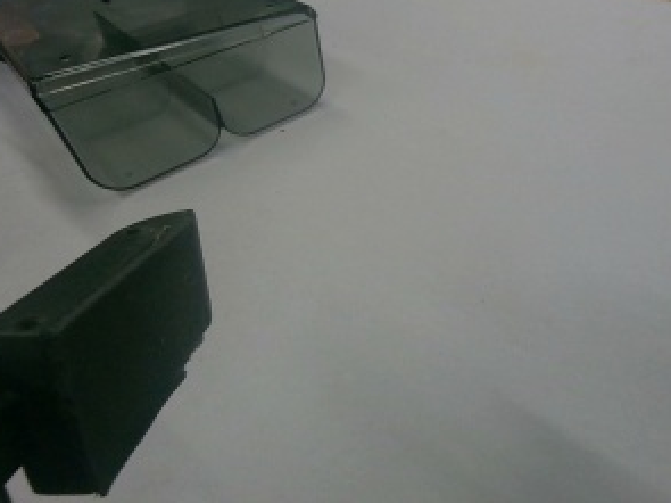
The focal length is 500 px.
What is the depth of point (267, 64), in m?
0.23
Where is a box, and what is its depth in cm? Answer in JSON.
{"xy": [158, 37], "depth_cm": 20.9}
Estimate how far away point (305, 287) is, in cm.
16.9
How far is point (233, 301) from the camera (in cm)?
16.6
